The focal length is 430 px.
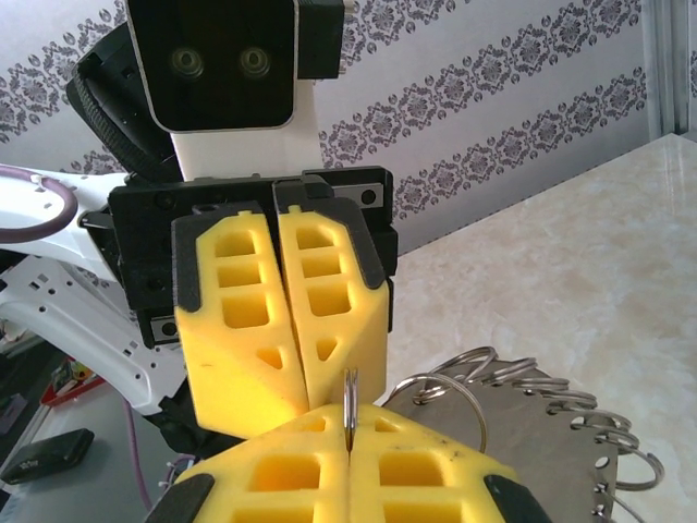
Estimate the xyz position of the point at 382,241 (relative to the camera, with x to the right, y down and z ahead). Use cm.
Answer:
(1.3, -1.0, 16.6)

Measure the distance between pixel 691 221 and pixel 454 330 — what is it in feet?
1.031

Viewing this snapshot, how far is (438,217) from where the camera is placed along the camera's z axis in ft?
2.504

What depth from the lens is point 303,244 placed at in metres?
0.124

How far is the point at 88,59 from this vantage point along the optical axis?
0.576ft

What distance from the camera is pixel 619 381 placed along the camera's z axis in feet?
1.350

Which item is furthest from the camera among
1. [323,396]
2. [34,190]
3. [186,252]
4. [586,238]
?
[586,238]

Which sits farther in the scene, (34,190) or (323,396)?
(34,190)

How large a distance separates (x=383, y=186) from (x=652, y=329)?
0.413 metres

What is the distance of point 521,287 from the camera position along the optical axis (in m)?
0.561

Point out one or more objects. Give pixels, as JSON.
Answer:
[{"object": "keyring", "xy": [540, 384]}]

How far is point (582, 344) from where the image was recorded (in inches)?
18.05

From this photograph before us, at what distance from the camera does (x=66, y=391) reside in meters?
0.868

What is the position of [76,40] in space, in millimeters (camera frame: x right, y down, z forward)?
(-360, -298, 561)

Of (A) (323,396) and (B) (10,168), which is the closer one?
(A) (323,396)

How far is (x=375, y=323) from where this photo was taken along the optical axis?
0.104 meters

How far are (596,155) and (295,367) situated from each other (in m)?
0.799

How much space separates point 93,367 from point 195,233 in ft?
1.267
